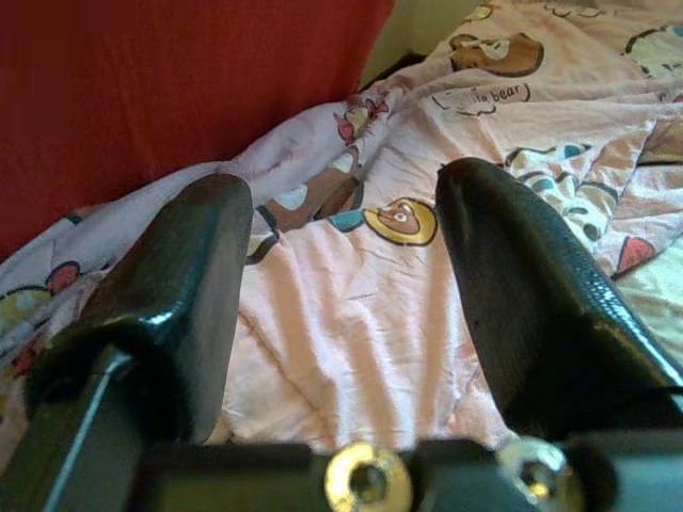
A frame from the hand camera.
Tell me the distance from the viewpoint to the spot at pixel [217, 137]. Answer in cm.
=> Roughly 51.2cm.
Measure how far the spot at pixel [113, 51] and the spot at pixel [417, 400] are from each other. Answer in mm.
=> It comes to 359mm.
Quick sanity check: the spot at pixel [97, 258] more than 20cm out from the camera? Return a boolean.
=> true
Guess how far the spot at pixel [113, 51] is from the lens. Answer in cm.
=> The spot at pixel [113, 51] sits about 33.0cm away.
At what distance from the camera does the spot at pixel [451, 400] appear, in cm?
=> Roughly 34.5cm from the viewpoint.
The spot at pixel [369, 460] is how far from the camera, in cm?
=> Around 5.0cm.
